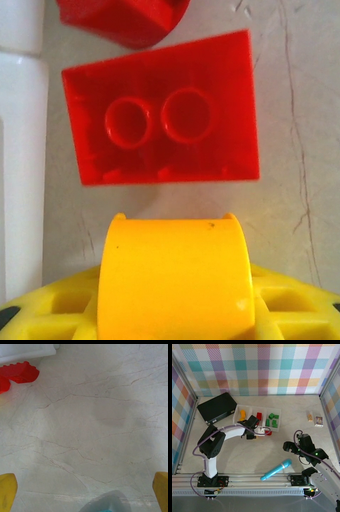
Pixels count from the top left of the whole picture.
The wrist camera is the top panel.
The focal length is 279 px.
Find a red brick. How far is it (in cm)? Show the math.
Pixel: (162, 127)
Edges: (155, 50), (165, 181)
Size in the image = sqrt((165 - 155)^2 + (181 - 50)^2) = 131 px
True size ≈ 3.1 cm
Distance from the camera = focal length * true size / size in the image = 279 * 3.1 / 131 = 6.6 cm
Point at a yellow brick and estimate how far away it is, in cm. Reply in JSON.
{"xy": [173, 276], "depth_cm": 5.7}
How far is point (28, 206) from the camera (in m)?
0.08
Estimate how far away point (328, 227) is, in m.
0.08
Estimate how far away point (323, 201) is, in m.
0.08
